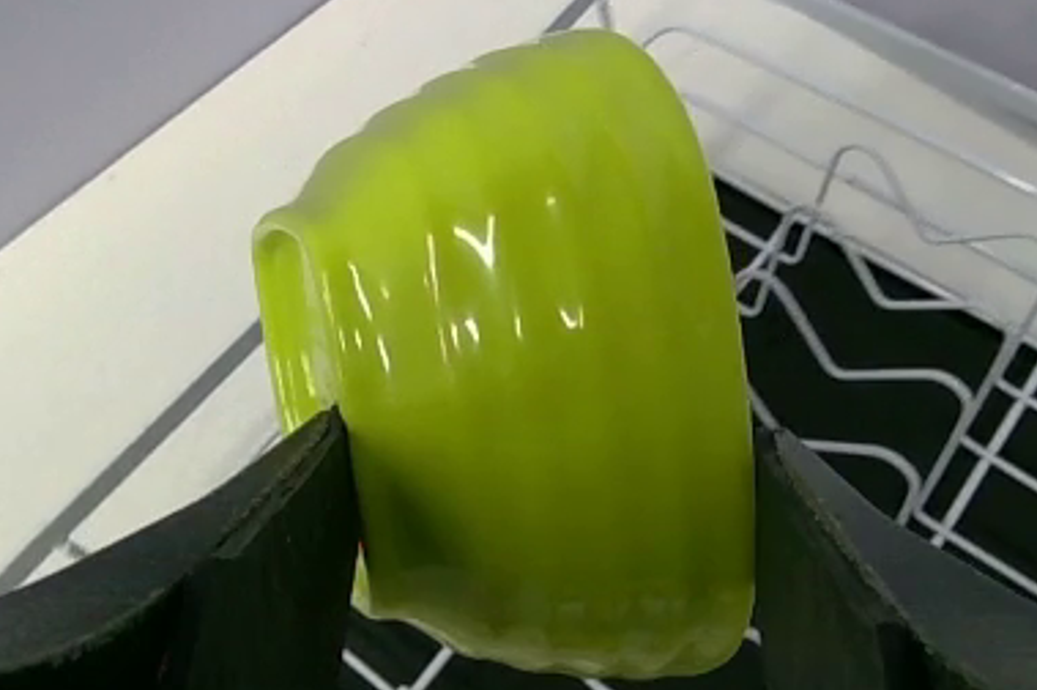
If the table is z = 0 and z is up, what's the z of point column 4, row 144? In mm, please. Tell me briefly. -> Its height is 45 mm.
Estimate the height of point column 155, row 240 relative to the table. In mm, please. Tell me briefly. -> Its height is 0 mm.
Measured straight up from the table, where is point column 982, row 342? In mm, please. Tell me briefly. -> It's 46 mm up.
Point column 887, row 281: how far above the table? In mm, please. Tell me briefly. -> Its height is 47 mm.
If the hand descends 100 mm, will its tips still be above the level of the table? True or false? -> True
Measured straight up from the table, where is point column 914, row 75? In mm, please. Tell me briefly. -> Its height is 0 mm.
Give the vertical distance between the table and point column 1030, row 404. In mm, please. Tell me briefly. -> Its height is 53 mm.
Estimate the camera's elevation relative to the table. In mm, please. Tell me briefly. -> The camera is at 407 mm.
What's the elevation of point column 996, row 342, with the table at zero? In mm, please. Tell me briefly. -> It's 46 mm up.
